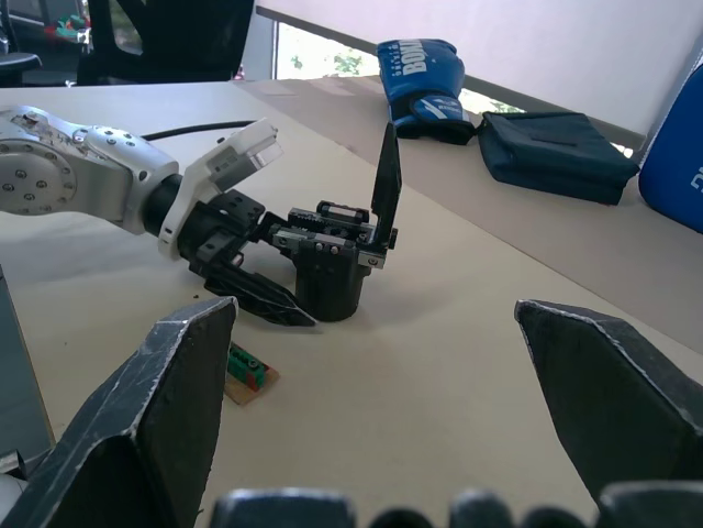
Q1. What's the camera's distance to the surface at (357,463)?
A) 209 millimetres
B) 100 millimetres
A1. A) 209 millimetres

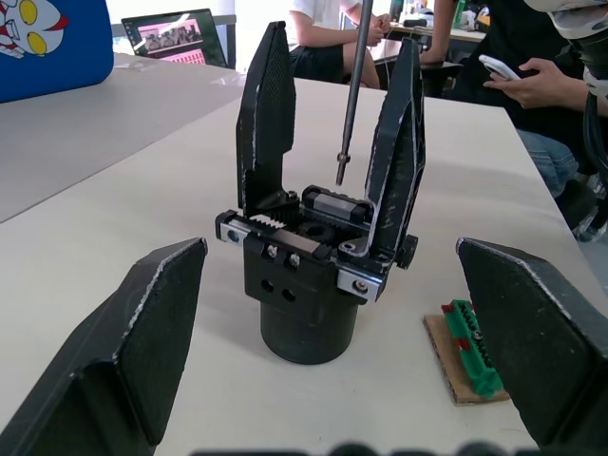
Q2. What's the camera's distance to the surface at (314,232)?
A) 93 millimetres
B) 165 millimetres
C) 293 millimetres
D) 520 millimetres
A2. B) 165 millimetres

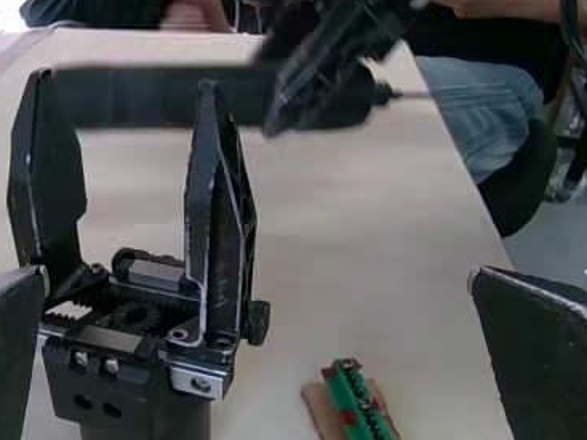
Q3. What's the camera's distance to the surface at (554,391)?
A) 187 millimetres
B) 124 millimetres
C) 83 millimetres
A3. C) 83 millimetres

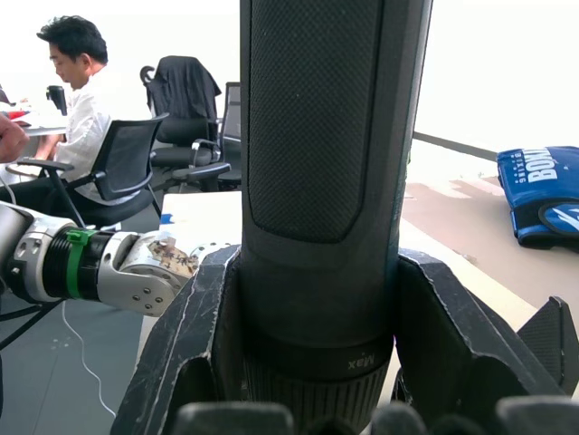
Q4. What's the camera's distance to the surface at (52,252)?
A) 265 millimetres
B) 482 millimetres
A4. A) 265 millimetres

